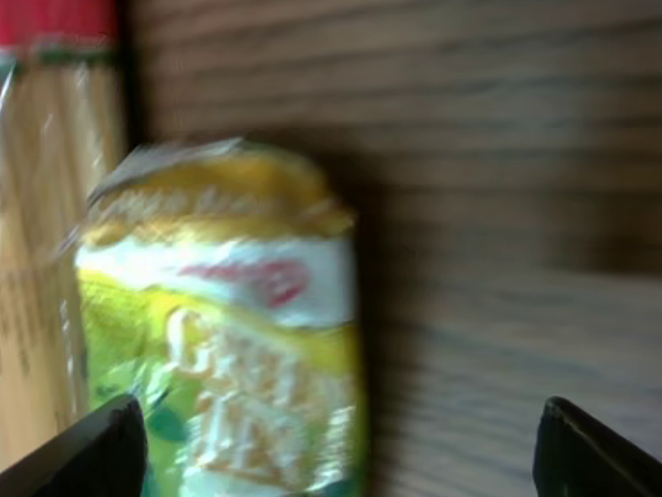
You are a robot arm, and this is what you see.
Let me know the depth of point (34, 428). A rough figure will do. Use a full sentence.

Along the camera's viewing axis, point (34, 428) is 14 centimetres out.

Point (515, 121) — depth? A rough figure will do. Use a full sentence.

The range from the camera to point (515, 121) is 11 centimetres.

Please report how much more distance separates the camera from point (362, 197) than from point (210, 268). A rough figure will do. Use a full sentence.

The depth gap between point (210, 268) and the farther point (362, 197) is 2 centimetres.

So how far is point (116, 418) from point (362, 197)? A rough figure will do. Use a full sentence.

The vector from point (116, 418) to point (362, 197) has a length of 7 centimetres.

Is point (252, 396) nearer than 8.8 centimetres to the camera or not? (Y/N)

N

